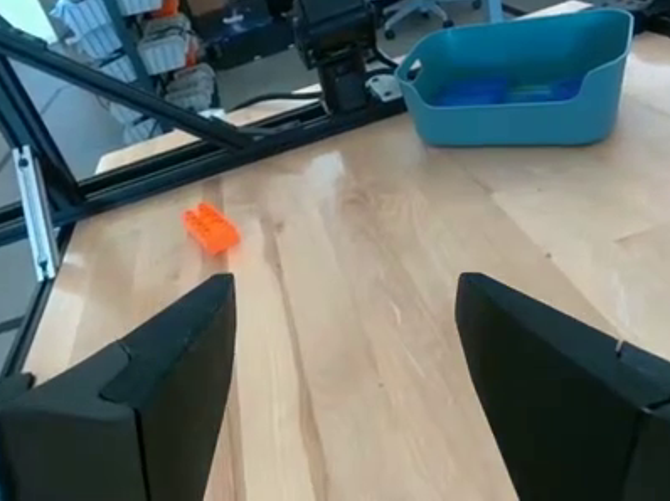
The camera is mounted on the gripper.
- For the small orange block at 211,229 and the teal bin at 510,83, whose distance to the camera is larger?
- the teal bin
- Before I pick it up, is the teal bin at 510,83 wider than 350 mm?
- no
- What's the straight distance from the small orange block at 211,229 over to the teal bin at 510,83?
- 0.357 m
